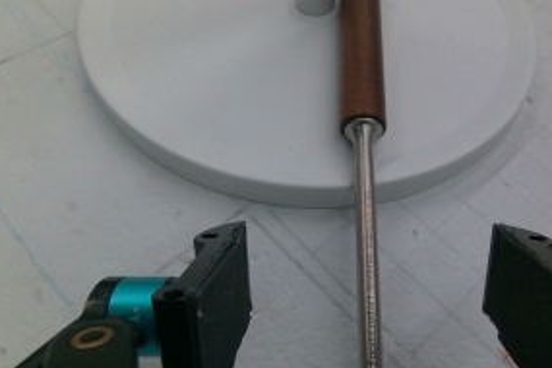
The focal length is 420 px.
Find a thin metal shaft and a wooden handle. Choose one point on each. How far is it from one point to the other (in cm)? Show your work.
Thin metal shaft: at (363, 130), depth ≈ 15.0 cm
Wooden handle: at (359, 95), depth ≈ 15.3 cm
Offset across the image ≈ 1.4 cm
Depth offset = 15.3 − 15.0 = 0.3 cm
Total distance = √(offset across the image² + depth offset²) = √(1.4² + 0.3²) = 1.4 cm
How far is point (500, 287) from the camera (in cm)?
9.7
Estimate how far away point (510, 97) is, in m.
0.18
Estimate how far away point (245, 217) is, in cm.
15.5
